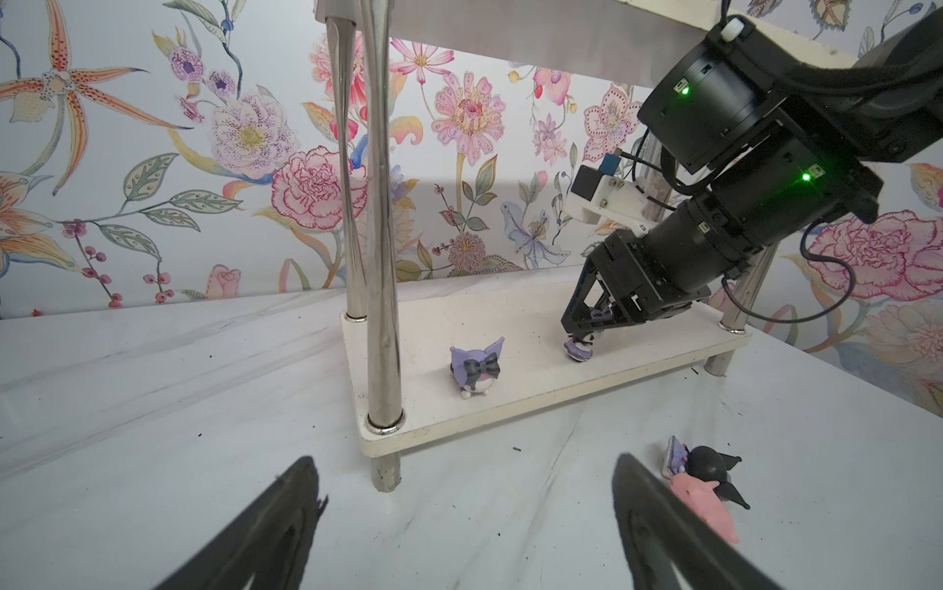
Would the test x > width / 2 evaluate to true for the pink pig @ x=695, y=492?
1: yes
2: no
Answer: 1
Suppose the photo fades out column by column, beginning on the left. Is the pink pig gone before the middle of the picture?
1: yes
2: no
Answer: 2
